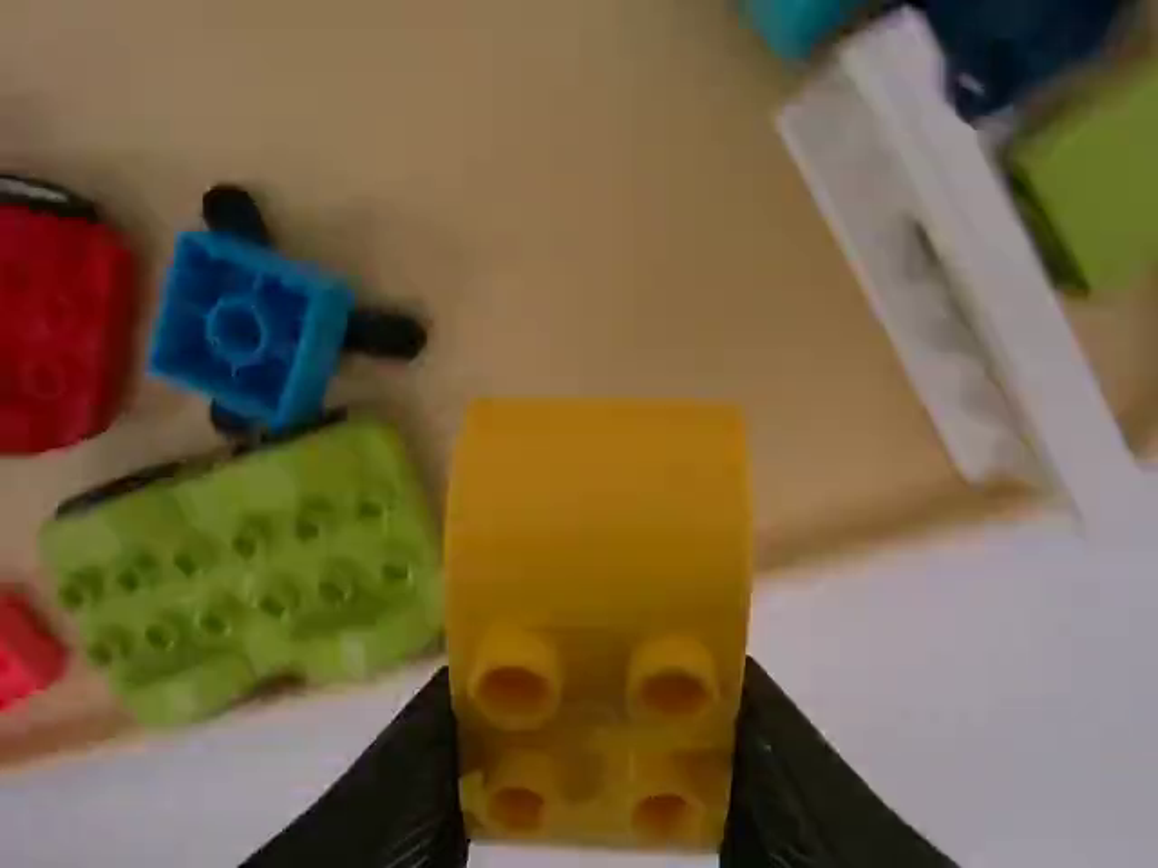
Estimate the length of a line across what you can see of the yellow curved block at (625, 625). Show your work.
True span ≈ 3.1 cm
Edge pixels: (447, 625), (746, 625)
Apparent span = 746 − 447 = 299 px
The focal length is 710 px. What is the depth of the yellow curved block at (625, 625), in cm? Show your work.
Depth = focal length × true span / apparent span = 710 × 3.1 / 299 = 7.4 cm
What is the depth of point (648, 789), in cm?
7.8
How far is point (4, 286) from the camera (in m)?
0.152
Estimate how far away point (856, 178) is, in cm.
15.3
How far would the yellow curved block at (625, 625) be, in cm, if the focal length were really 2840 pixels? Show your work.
Depth = focal length × true span / apparent span = 2840 × 3.1 / 299 = 29.4 cm
